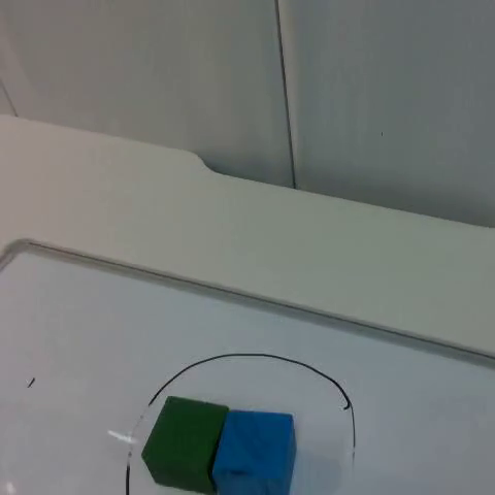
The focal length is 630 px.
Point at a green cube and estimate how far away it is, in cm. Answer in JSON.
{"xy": [179, 449], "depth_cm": 44.2}
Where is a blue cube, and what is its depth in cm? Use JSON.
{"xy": [255, 456], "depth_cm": 43.5}
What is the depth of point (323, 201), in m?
0.711
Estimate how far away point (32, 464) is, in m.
0.492
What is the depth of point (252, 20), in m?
0.627
